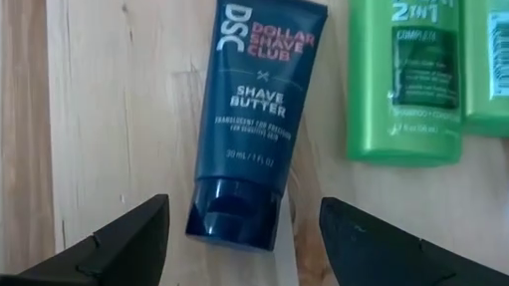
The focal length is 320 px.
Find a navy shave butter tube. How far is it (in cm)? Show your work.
Location: (268, 23)
Edges: (202, 110), (297, 129)
Size in pixels = √((297 − 202)² + (129 − 110)²) = 97 px
Actual size ≈ 3.3 cm
Distance from the camera = focal length × actual size ÷ size in pixels = 320 × 3.3 ÷ 97 = 10.9 cm
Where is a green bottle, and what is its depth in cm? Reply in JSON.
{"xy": [405, 114], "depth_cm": 10.8}
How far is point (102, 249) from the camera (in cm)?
6.9
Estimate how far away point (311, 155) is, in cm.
12.8
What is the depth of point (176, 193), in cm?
12.2
